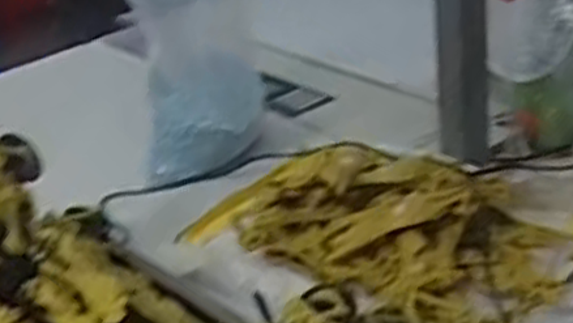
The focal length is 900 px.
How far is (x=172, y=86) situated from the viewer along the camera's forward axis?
763 mm

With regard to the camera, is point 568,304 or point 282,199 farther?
point 282,199

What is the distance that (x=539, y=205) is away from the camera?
705 mm

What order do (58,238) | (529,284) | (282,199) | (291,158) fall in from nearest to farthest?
(58,238)
(529,284)
(282,199)
(291,158)

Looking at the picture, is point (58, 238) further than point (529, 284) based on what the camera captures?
No

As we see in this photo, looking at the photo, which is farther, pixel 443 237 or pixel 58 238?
pixel 443 237

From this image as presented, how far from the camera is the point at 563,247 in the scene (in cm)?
62.9

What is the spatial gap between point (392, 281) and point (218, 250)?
0.14 m

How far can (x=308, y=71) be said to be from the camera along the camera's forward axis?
0.98m

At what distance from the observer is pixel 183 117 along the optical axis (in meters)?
0.77

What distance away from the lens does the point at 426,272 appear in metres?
0.60

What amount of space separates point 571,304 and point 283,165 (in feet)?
0.89

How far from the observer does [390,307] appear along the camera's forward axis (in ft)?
1.94

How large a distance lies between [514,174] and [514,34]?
4.78 inches

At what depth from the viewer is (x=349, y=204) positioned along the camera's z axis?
67.2cm

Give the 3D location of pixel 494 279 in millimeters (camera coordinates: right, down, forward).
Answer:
(139, 79, 608)

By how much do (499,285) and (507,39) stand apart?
25.4 cm

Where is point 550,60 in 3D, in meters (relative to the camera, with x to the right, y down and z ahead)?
(0.227, -0.087, 0.778)

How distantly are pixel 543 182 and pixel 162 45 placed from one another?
0.33 m

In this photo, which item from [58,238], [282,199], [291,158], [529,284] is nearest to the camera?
[58,238]

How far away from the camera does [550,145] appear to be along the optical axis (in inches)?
32.03

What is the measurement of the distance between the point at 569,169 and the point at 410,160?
14.3 centimetres

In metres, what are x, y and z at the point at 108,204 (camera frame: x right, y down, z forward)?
(-0.153, 0.037, 0.780)
